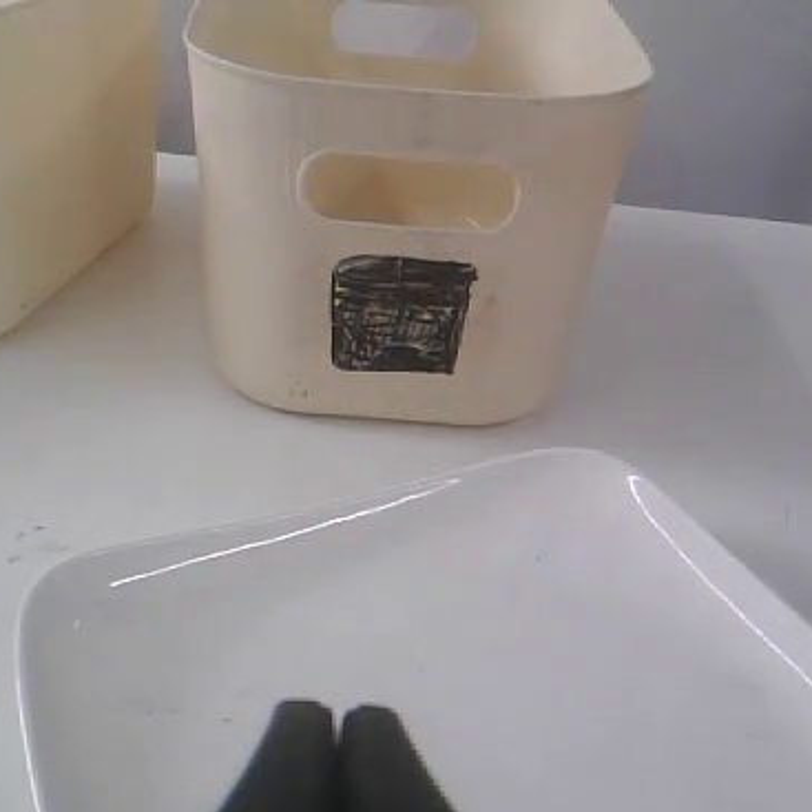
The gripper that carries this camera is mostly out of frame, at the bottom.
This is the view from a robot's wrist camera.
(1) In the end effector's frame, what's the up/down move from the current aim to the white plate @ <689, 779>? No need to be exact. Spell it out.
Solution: twelve centimetres down
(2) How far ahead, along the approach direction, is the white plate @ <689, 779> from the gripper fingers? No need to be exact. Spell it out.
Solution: seventeen centimetres
